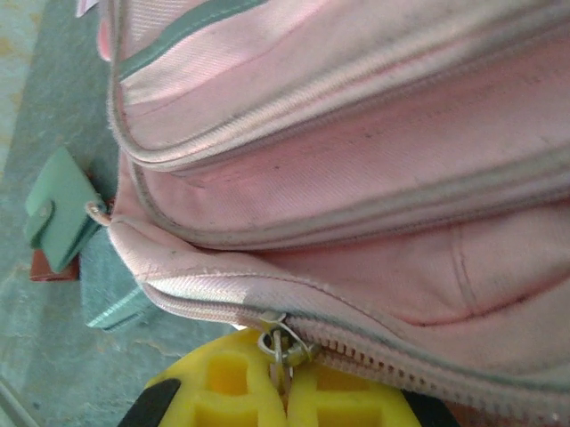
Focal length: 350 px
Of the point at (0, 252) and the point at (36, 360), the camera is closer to the point at (36, 360).
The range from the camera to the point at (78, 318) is thirty-one centimetres.
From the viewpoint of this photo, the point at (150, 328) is twenty-five centimetres away.
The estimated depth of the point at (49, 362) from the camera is thirty-three centimetres.
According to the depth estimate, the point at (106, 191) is thirty-two centimetres from the camera.
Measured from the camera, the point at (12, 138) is fifty-one centimetres away.
